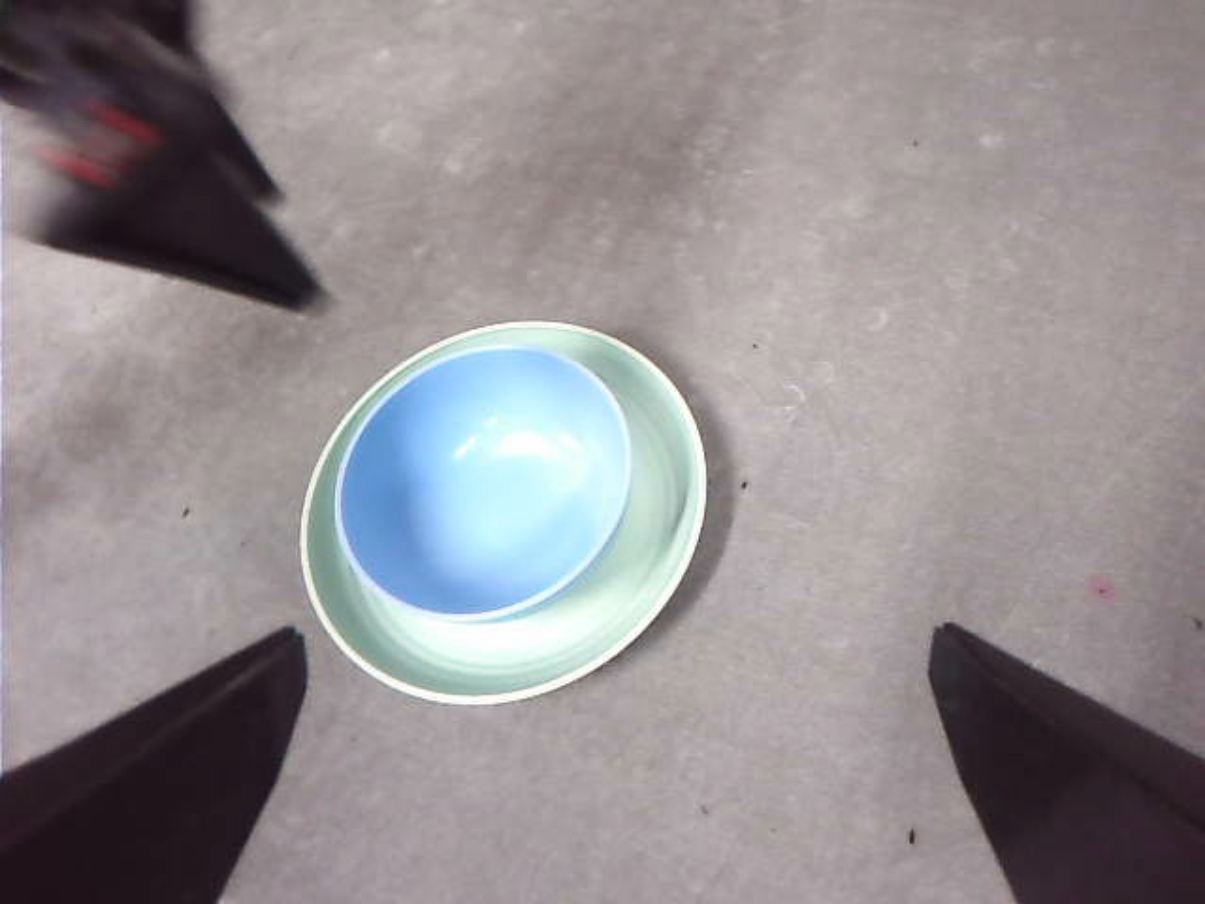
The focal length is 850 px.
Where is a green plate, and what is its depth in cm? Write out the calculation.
Location: (530, 654)
Edge pixels: (314, 607), (691, 419)
Size in the image = √((691 - 314)² + (607 - 419)²) = 421 px
True size ≈ 19.9 cm
Depth = focal length · true size / size in the image = 850 · 19.9 / 421 = 40.2 cm
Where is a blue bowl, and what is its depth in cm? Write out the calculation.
Location: (486, 471)
Edge pixels: (483, 349), (483, 616)
Size in the image = 616 - 349 = 267 px
True size ≈ 12.7 cm
Depth = focal length · true size / size in the image = 850 · 12.7 / 267 = 40.4 cm
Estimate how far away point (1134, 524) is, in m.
0.377
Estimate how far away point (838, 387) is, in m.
0.434
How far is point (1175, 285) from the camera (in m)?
0.428
